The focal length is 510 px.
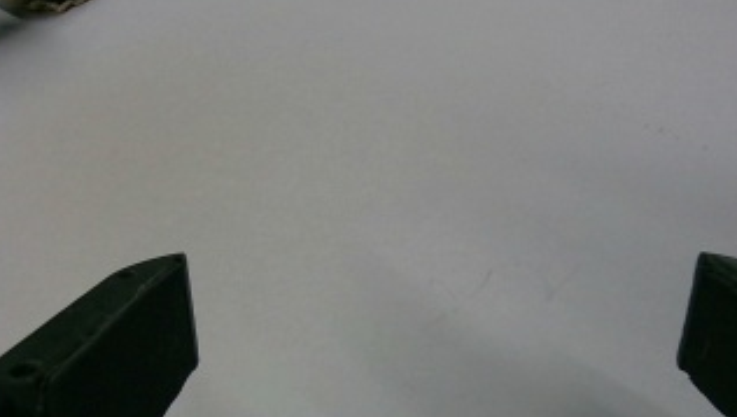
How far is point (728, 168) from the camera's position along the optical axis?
0.151 metres

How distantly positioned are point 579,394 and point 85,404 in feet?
0.350

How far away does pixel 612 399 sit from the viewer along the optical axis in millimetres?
118

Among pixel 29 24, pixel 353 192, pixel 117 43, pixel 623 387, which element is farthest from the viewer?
pixel 29 24

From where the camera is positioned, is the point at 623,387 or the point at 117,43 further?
the point at 117,43

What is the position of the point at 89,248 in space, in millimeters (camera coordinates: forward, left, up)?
(203, 110, -16)

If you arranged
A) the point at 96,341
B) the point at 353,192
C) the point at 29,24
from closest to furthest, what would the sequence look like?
the point at 96,341, the point at 353,192, the point at 29,24

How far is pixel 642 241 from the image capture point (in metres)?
0.143

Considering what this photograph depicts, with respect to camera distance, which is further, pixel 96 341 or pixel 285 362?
pixel 285 362

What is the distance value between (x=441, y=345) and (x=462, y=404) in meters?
0.017

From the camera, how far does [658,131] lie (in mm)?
167

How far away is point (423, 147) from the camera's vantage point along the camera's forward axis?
7.52 inches

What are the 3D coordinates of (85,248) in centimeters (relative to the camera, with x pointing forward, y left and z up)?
(20.3, 11.2, -1.6)

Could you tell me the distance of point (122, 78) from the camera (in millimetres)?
287

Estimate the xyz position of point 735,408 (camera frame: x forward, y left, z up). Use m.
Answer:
(0.075, -0.057, -0.031)

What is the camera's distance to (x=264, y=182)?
20.1 cm

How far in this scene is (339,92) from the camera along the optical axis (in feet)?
0.744

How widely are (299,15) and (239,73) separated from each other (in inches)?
2.03

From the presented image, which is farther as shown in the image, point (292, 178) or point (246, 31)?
point (246, 31)

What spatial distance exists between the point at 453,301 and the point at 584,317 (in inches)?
1.41

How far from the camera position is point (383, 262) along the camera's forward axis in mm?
162

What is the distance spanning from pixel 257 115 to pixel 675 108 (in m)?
0.166

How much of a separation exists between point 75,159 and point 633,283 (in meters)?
0.243
